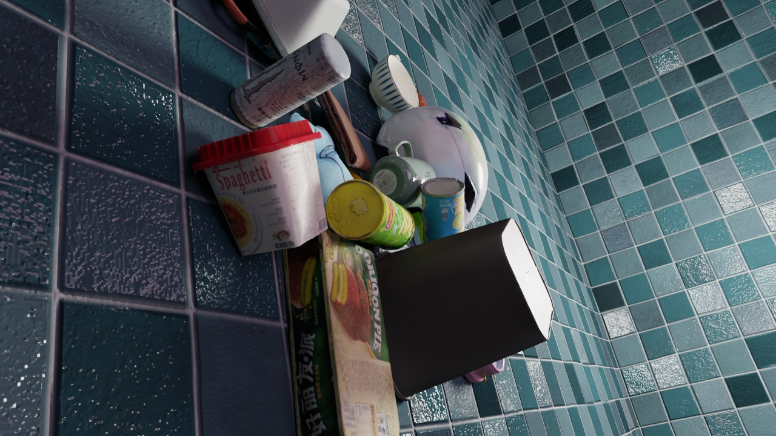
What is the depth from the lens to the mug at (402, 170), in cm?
91.1
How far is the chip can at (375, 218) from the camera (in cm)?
74.2
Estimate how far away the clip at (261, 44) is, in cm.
78.7
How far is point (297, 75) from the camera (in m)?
0.642
